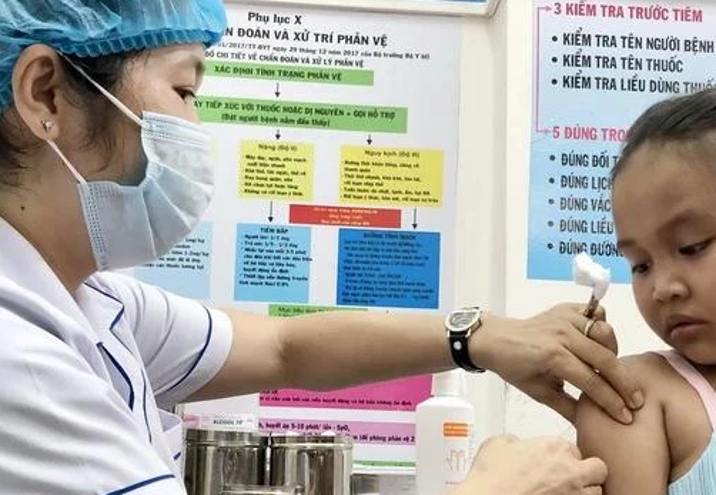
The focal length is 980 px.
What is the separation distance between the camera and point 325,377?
1.37 metres

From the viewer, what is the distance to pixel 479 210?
6.70 feet

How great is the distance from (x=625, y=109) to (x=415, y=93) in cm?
43

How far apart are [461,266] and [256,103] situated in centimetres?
54

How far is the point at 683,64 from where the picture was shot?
2030 millimetres

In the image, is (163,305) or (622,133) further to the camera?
(622,133)

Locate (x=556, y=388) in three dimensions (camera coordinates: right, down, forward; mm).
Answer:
(246, 175, 1206)

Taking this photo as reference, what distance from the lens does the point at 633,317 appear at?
6.36 ft

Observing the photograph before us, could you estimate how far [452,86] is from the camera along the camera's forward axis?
207cm

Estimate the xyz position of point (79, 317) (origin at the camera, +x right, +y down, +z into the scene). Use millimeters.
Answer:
(-263, 66, 929)

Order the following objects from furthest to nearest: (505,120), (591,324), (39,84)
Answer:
(505,120) → (591,324) → (39,84)

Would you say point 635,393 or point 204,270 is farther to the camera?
point 204,270

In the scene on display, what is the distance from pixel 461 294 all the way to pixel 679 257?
0.98 meters

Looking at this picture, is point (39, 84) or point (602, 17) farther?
point (602, 17)

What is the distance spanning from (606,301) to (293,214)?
657mm

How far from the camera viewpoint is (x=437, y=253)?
203 centimetres

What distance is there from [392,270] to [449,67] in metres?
0.44

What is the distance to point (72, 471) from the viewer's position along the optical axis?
2.31ft

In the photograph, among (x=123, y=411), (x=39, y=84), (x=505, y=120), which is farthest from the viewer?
(x=505, y=120)

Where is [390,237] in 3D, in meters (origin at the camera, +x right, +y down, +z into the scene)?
(0.07, -0.02, 2.03)

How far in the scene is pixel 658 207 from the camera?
3.48 ft

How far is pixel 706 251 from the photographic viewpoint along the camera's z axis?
104 centimetres

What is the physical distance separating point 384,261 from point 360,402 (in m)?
0.29
